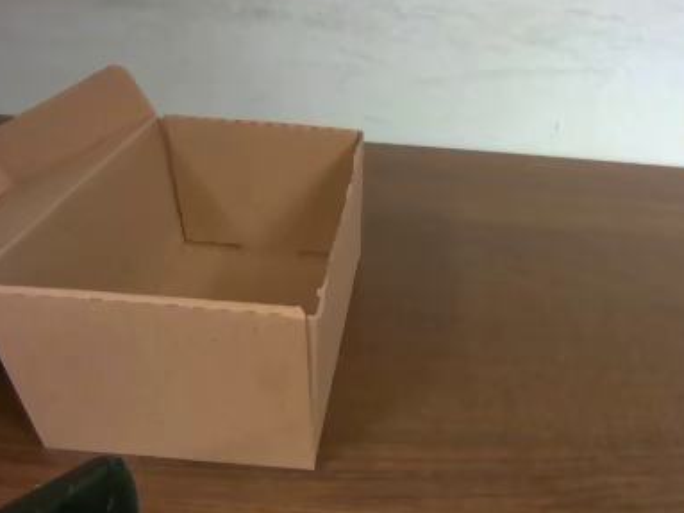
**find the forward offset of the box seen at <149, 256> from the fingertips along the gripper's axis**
27.7 cm.

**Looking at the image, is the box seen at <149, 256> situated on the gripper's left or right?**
Left.

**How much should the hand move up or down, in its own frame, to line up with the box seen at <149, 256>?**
Down: 8.2 cm.

